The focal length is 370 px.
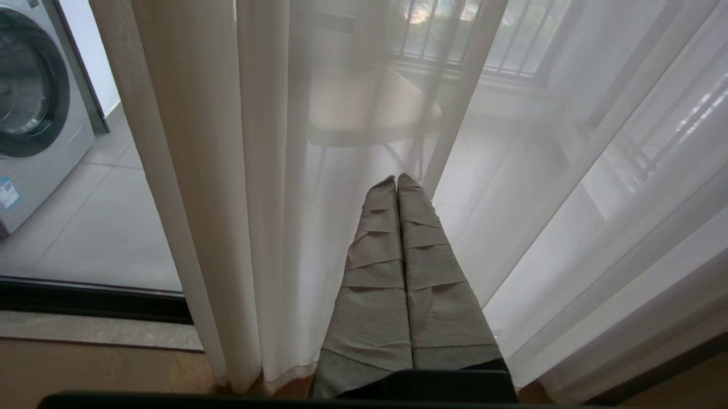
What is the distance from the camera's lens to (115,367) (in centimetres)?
108.7

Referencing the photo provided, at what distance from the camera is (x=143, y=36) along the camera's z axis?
39.2cm

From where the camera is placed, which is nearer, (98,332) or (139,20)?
(139,20)

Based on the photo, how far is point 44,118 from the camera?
4.479 feet

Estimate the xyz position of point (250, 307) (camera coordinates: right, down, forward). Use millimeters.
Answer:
(-268, 236, 858)

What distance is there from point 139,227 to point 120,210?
13.6cm

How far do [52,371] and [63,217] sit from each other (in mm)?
653

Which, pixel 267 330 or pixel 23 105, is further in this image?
pixel 23 105

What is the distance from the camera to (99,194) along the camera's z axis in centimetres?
154.9

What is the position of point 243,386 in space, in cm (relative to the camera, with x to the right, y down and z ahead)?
(-36.4, 53.8, 108.9)

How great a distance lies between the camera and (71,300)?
1.176m

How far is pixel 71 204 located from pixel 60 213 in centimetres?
5.4

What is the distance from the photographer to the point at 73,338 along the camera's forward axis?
111.9 cm

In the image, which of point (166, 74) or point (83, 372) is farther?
point (83, 372)

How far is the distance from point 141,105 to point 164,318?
3.206 ft

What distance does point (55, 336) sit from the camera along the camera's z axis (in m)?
1.113

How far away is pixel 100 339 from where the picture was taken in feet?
3.700

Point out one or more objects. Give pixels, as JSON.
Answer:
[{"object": "sheer curtain", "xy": [352, 113]}]
